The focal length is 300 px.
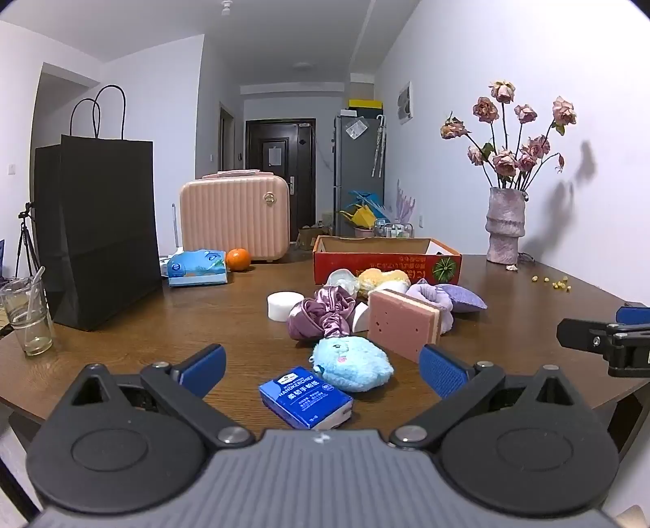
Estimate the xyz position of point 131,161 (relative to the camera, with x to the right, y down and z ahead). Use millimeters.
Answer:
(-382, -220, 488)

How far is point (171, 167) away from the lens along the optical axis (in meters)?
2.717

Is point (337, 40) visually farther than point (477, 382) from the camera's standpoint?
Yes

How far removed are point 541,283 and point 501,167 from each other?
32.8cm

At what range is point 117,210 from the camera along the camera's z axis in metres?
0.466

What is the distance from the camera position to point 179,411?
0.215 ft

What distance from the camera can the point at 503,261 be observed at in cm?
85.1

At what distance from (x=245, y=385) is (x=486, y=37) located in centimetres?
168.1

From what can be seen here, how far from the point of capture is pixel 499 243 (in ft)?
2.799

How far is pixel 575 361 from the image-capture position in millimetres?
312

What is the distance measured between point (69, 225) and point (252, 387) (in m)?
0.380

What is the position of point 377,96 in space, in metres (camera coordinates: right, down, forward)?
(0.696, -2.252, 3.407)

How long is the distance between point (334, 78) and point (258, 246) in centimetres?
433.9

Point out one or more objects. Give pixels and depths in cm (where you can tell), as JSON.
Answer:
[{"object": "brown wooden table", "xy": [228, 325], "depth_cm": 45.9}, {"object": "blue handkerchief tissue packet", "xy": [307, 398], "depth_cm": 25.7}, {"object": "fluffy light-blue plush", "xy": [354, 362], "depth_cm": 30.0}, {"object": "purple satin scrunchie", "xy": [321, 315], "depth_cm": 41.6}, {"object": "pink-and-cream sponge block", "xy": [402, 321], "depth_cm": 36.4}, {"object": "open red cardboard box", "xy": [386, 264]}]

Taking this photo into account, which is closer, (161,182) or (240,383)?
(240,383)

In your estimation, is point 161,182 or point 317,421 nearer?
point 317,421

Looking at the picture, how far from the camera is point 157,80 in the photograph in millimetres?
2422

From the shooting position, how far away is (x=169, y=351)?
1.215 ft
